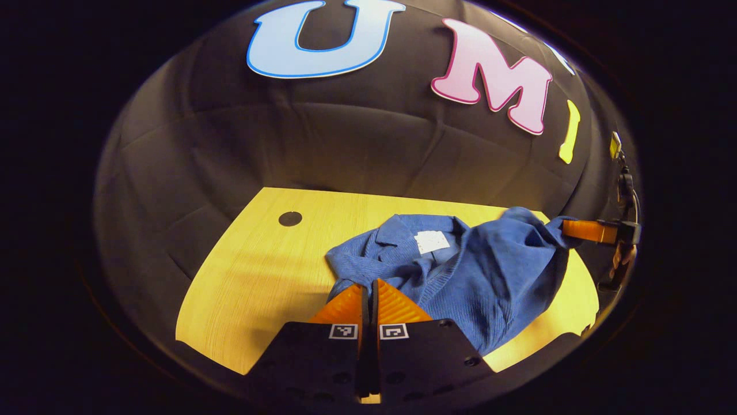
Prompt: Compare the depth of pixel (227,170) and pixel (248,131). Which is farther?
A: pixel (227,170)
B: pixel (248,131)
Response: A

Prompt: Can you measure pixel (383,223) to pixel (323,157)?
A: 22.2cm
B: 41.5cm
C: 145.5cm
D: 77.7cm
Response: A

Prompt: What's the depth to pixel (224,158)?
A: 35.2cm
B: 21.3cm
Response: A

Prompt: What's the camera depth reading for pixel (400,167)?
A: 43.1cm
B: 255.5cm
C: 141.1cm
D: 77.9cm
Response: A

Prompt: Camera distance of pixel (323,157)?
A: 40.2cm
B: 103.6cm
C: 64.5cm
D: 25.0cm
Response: A

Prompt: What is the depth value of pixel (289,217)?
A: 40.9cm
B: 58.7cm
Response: A

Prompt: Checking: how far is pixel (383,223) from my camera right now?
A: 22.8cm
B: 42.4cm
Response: B

